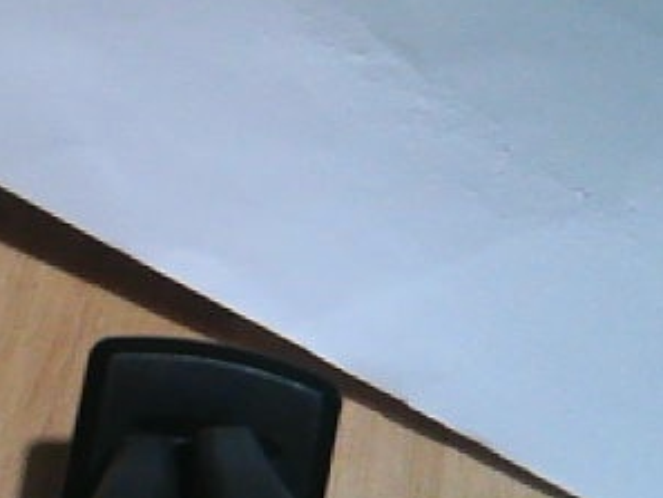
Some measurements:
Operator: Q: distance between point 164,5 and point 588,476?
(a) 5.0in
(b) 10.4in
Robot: (a) 5.0in
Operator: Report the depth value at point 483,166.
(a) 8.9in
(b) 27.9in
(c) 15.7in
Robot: (a) 8.9in
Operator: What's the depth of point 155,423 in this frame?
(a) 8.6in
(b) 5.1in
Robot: (b) 5.1in
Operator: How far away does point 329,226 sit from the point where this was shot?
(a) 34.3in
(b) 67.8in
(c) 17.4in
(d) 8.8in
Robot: (d) 8.8in
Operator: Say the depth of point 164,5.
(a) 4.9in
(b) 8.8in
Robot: (b) 8.8in
